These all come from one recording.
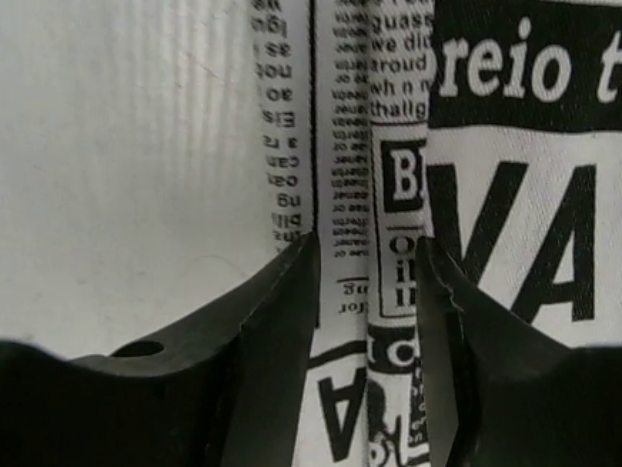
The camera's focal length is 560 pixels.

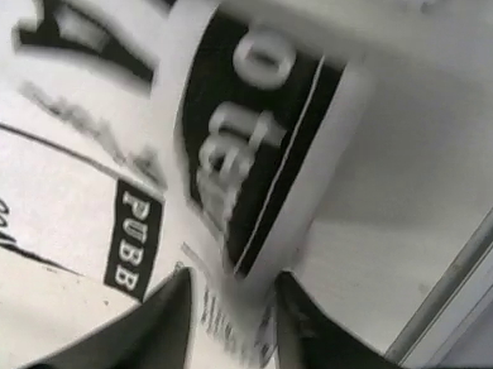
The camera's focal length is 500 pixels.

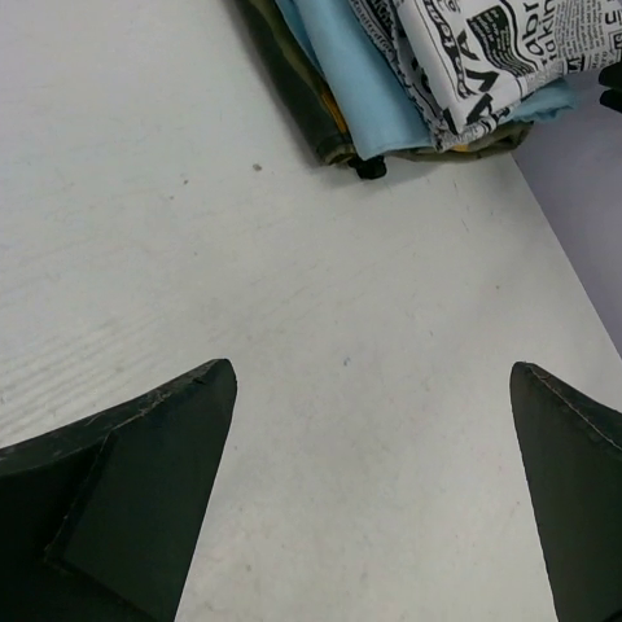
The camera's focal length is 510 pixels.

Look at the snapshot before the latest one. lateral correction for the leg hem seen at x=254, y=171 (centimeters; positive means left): -0.6
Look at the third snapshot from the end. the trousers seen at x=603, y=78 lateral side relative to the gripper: right
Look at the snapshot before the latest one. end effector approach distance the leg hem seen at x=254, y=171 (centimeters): 2.4
